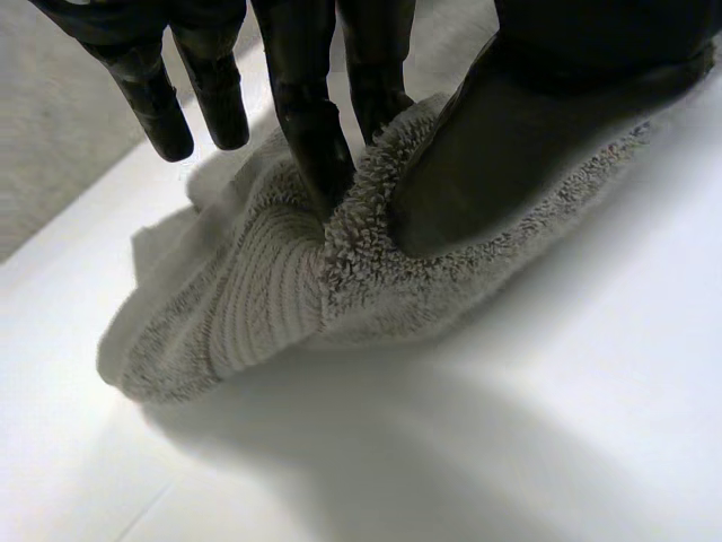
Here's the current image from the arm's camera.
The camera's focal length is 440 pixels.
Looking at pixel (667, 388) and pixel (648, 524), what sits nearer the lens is pixel (648, 524).
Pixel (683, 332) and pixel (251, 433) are 19 centimeters apart.
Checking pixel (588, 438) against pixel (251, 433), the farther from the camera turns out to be pixel (251, 433).
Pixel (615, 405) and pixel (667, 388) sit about 2 centimeters from each other.
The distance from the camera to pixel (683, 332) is 17 centimeters.
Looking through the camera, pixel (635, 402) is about 16 centimeters away.
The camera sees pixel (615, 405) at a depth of 16 centimeters.
